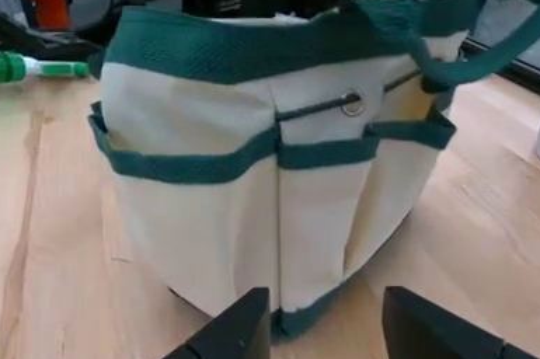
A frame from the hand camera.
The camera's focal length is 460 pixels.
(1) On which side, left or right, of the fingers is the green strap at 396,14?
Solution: right
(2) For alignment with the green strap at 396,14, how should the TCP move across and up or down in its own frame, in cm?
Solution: 2.4 centimeters right / 6.8 centimeters up
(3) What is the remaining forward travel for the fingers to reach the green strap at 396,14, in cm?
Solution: 5.6 centimeters
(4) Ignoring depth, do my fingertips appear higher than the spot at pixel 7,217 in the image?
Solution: no
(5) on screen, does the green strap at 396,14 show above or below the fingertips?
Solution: above
